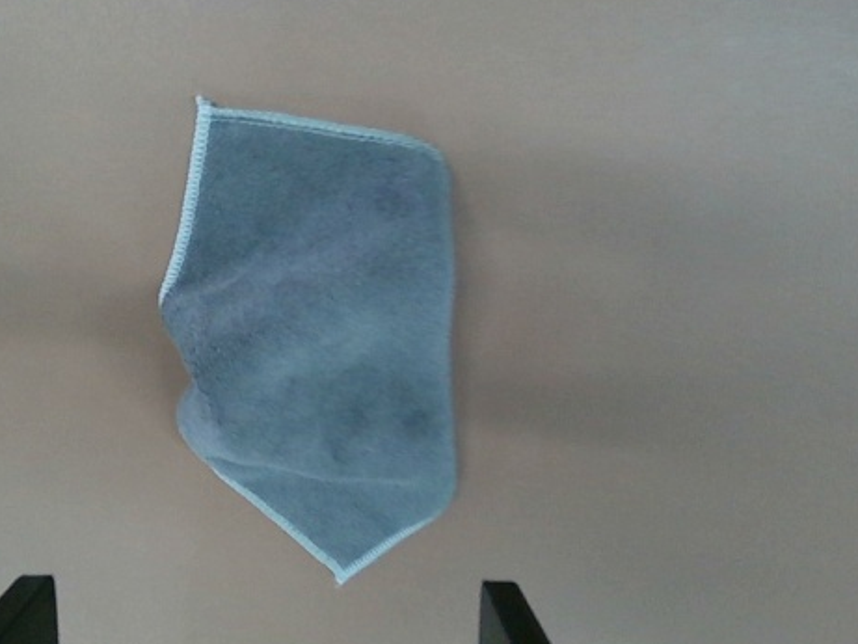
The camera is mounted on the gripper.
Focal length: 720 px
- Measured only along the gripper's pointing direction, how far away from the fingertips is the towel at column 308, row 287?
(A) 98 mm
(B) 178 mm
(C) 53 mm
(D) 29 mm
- B
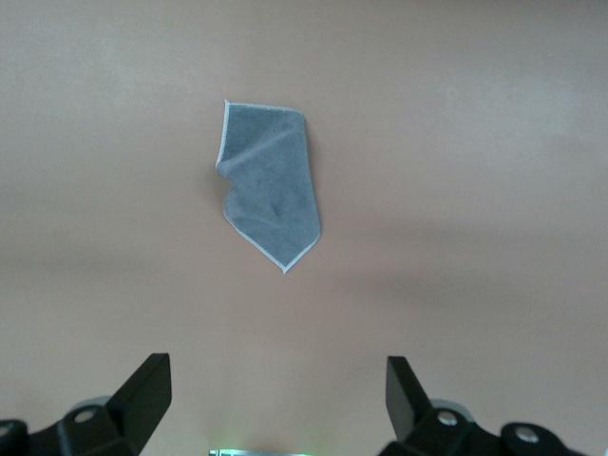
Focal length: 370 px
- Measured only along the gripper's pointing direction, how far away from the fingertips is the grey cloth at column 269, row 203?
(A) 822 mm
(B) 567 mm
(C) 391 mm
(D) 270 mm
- C
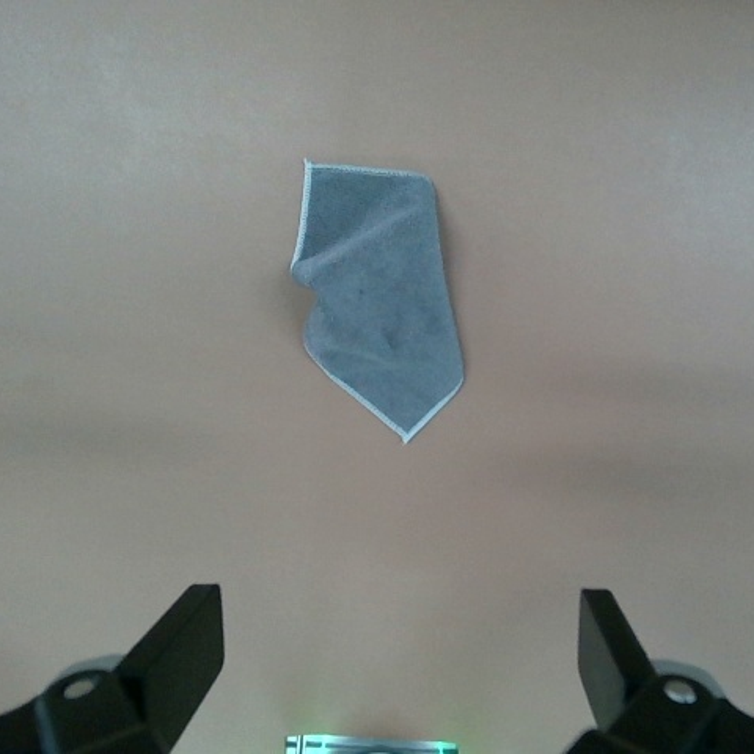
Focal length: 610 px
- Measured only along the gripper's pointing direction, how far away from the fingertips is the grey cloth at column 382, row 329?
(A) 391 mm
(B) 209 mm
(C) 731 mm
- A
